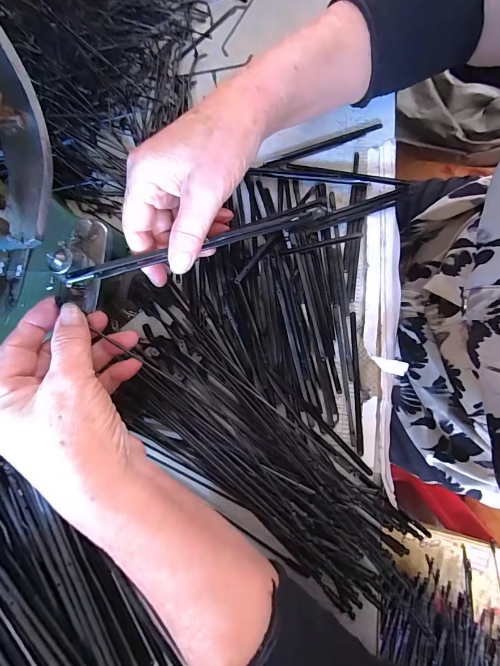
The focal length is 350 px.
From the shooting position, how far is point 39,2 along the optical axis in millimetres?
256

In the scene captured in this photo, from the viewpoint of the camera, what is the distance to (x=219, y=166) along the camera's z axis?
194 mm

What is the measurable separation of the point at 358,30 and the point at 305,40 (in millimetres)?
36

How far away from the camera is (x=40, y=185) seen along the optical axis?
19.7 cm

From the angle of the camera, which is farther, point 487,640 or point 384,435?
point 487,640

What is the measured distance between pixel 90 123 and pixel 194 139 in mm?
155

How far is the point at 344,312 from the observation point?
0.253m

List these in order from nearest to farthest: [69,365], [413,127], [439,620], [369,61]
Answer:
[69,365] < [369,61] < [439,620] < [413,127]

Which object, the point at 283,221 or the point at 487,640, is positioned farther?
the point at 487,640

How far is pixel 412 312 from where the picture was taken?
1.091 ft

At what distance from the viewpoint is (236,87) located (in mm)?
193

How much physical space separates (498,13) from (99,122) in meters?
0.311

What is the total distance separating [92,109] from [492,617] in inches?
26.15

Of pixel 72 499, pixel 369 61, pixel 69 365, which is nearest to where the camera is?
pixel 72 499

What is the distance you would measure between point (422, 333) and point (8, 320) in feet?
1.149

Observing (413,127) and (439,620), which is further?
(413,127)

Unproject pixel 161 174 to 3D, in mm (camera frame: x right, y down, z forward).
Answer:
(-52, -96, 202)

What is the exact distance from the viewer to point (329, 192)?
26.8cm

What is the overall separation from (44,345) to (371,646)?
27.6 centimetres

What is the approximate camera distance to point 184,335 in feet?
0.848

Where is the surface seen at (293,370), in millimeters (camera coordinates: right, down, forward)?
(33, 26, 254)

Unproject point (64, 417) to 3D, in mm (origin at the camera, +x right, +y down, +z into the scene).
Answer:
(-90, 40, 174)

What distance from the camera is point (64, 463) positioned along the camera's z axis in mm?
168
